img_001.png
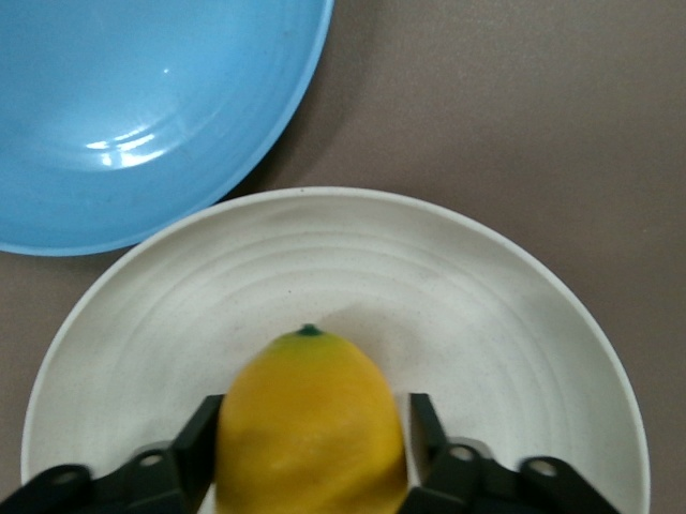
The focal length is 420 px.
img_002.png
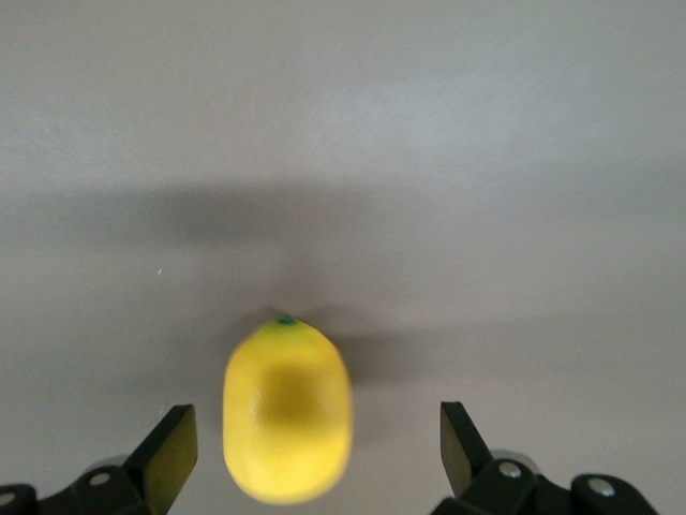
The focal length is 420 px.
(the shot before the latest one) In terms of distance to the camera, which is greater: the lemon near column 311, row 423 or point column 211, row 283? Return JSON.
{"result": "point column 211, row 283"}

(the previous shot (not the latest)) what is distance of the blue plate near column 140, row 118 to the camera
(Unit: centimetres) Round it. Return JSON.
{"result_cm": 16}

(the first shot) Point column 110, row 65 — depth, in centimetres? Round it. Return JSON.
{"result_cm": 16}

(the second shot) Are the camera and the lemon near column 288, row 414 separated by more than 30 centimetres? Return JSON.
{"result": false}

